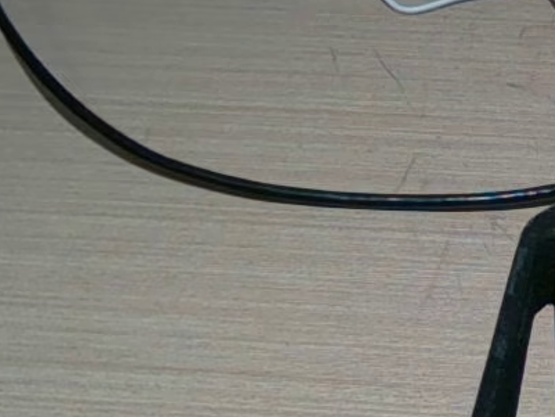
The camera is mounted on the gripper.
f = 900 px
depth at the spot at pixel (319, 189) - 39.1 cm
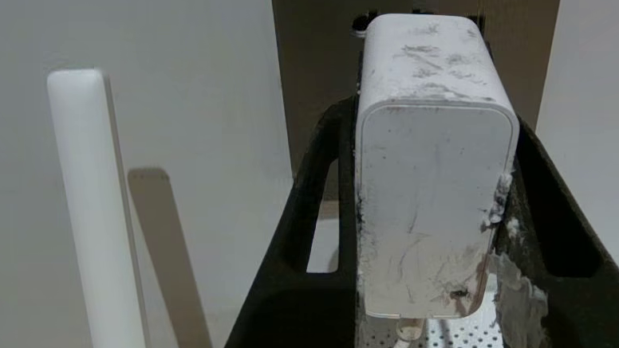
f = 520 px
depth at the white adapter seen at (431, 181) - 10.0 cm
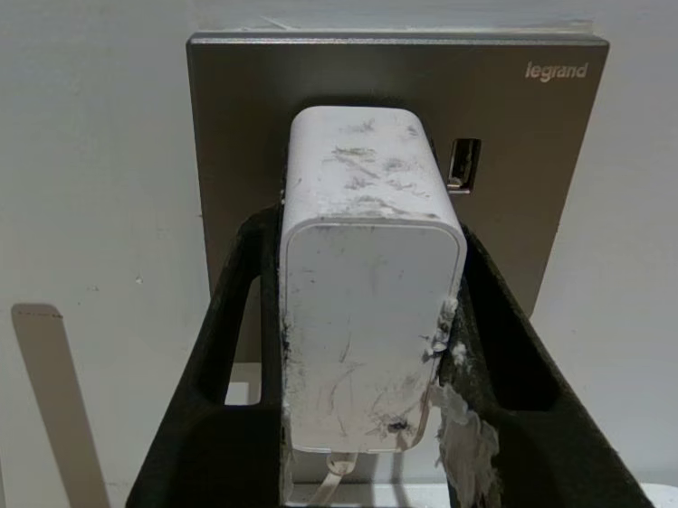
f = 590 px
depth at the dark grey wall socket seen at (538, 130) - 13.8 cm
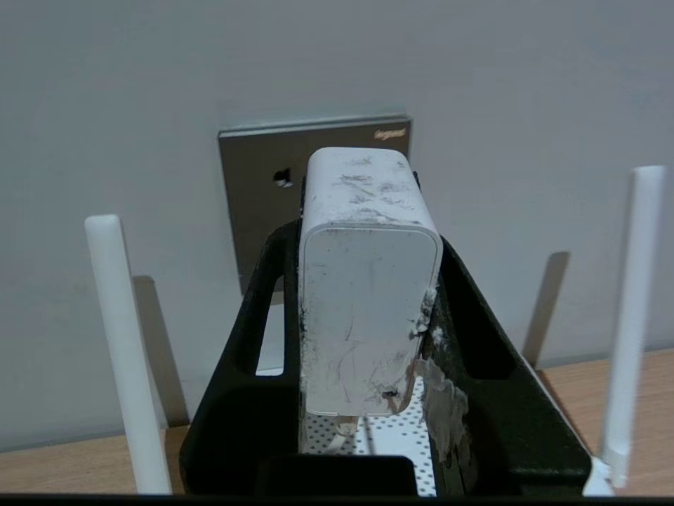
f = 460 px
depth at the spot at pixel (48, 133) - 19.4 cm
